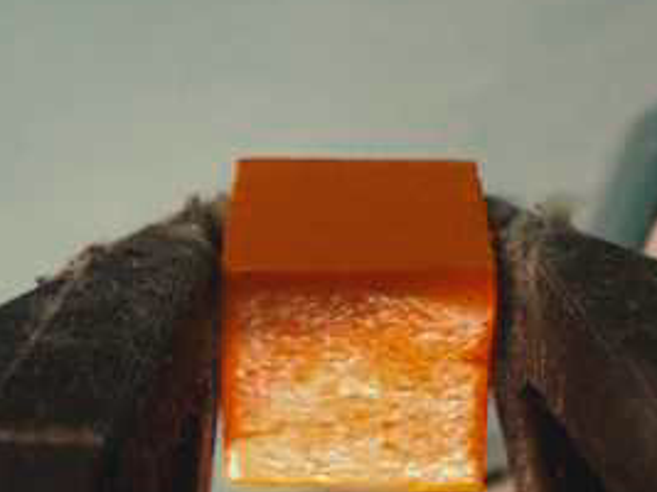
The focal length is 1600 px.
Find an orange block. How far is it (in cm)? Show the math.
Pixel: (360, 357)
Edges: (225, 324), (493, 328)
Apparent size = √((493 - 225)² + (328 - 324)²) = 268 px
Physical size ≈ 2.2 cm
Depth = focal length · physical size / apparent size = 1600 · 2.2 / 268 = 13.1 cm
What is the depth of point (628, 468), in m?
0.107
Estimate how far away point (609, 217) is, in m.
0.366
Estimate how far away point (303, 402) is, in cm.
13.4
